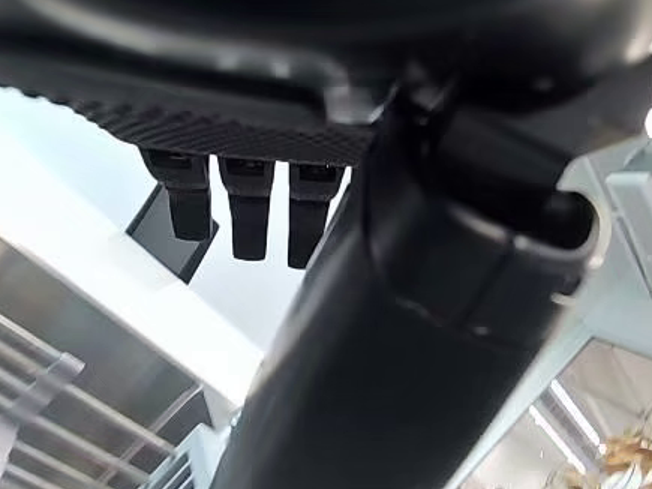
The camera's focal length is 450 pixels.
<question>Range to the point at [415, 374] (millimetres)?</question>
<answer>about 64 mm</answer>
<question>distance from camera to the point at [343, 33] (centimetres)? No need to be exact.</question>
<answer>about 5 cm</answer>
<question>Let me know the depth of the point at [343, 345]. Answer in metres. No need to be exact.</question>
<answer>about 0.07 m</answer>
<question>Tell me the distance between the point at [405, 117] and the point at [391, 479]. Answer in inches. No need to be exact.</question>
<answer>about 2 in</answer>
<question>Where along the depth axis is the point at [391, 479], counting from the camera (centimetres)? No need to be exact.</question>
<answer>about 7 cm</answer>
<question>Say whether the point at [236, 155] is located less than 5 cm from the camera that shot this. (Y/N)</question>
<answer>N</answer>
